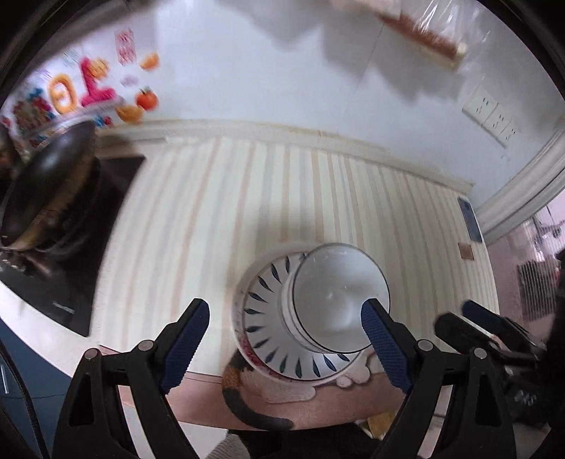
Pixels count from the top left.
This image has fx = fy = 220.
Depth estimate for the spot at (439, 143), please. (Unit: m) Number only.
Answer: 0.44
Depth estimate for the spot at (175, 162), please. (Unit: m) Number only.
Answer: 0.42
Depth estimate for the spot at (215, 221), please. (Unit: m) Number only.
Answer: 0.38
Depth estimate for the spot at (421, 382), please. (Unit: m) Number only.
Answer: 0.05
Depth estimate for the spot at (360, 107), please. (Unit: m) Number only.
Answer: 0.40
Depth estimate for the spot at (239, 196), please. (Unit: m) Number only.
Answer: 0.41
